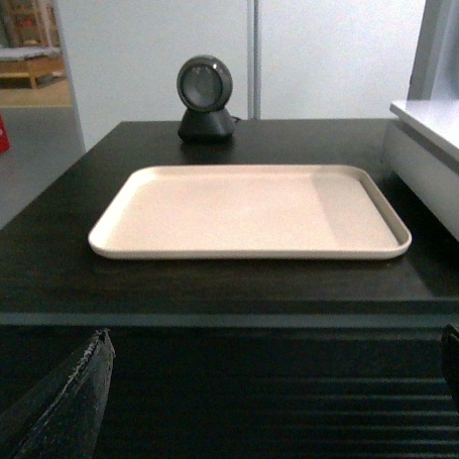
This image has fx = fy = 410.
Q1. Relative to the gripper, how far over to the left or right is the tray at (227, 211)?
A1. 2.0 centimeters to the left.

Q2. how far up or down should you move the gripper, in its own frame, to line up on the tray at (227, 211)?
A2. The gripper should go 12.5 centimeters down.

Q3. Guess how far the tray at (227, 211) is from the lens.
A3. The tray at (227, 211) sits about 45.9 centimeters away.

